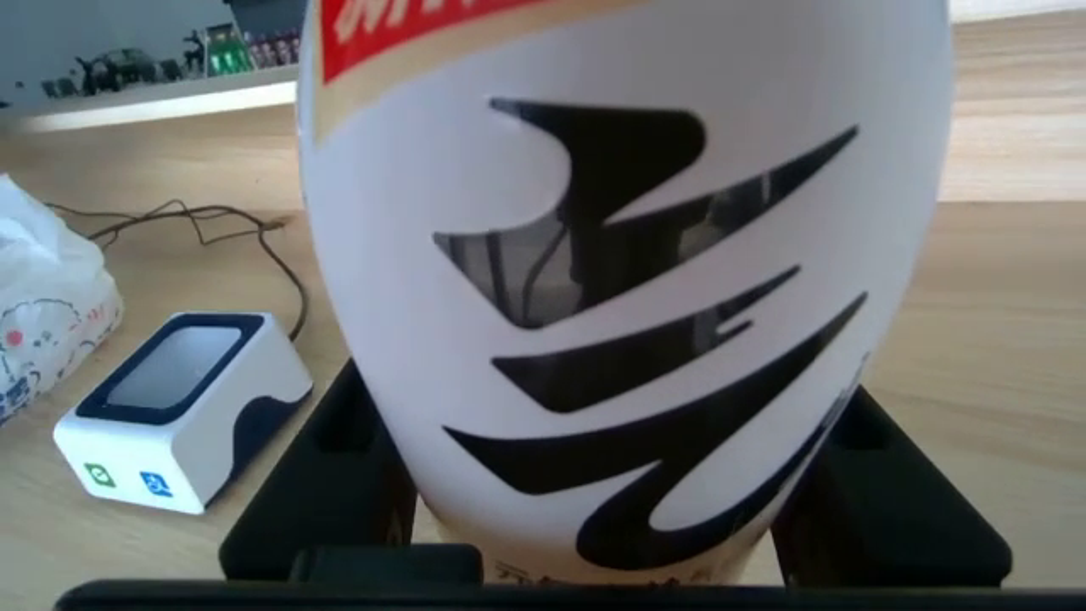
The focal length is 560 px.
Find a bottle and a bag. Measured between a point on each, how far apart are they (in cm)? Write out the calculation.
Bottle: pixel (620, 179), depth ≈ 5.0 cm
Bag: pixel (58, 289), depth ≈ 45.1 cm
Difference in the image plane ≈ 40.0 cm
Depth difference = 45.1 − 5.0 = 40.1 cm
Distance = √(difference in the image plane² + depth difference²) = √(40.0² + 40.1²) = 56.6 cm
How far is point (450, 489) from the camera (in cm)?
7.6
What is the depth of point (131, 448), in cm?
29.4
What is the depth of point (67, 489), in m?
0.35
